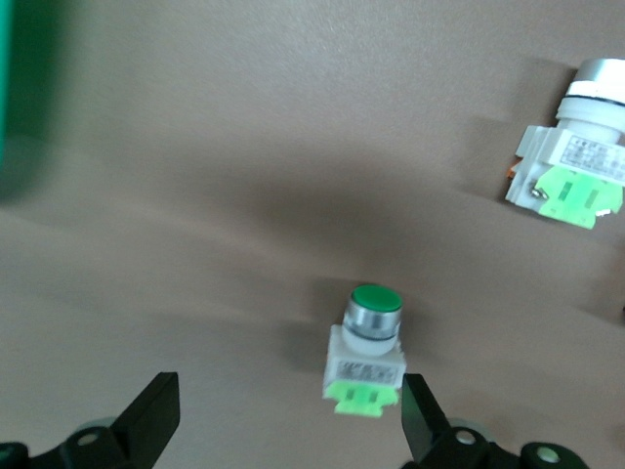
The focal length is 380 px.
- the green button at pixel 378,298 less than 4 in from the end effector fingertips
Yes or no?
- yes
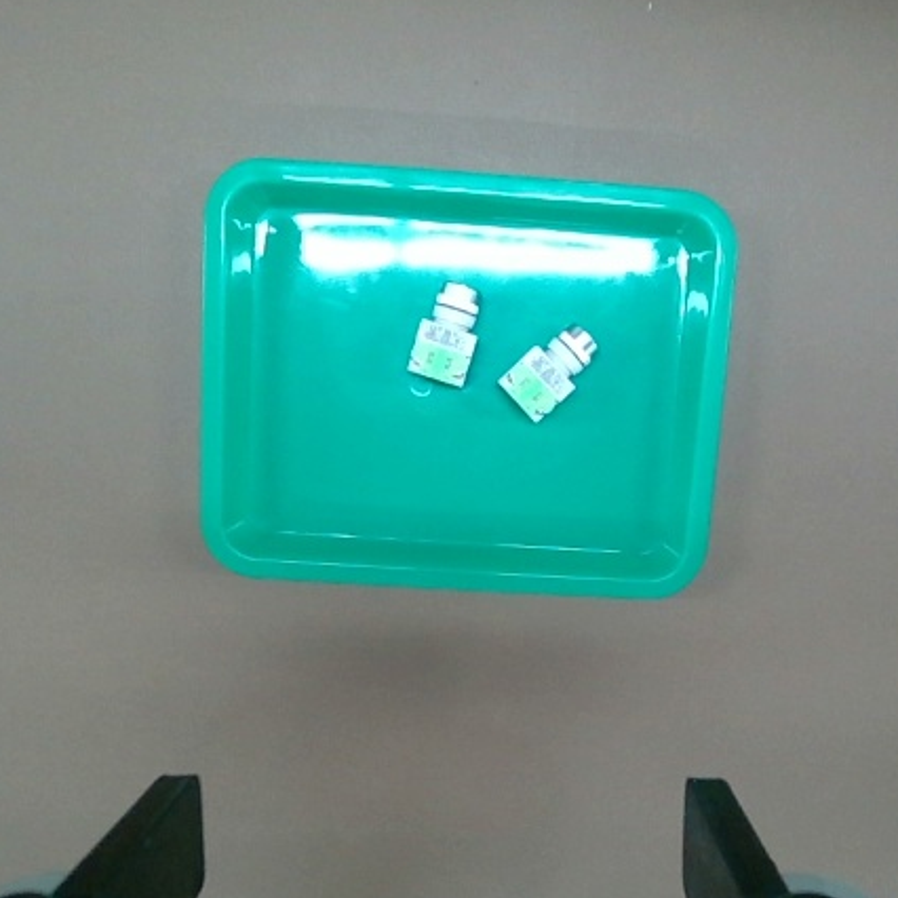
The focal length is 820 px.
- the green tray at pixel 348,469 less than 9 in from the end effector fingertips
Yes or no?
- no
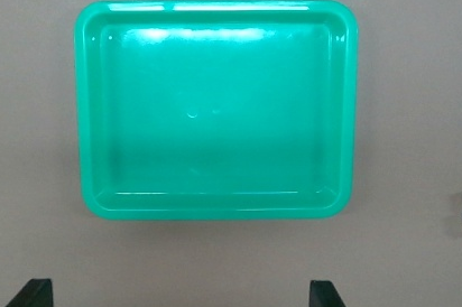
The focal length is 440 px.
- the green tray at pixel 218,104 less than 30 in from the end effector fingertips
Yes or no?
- yes
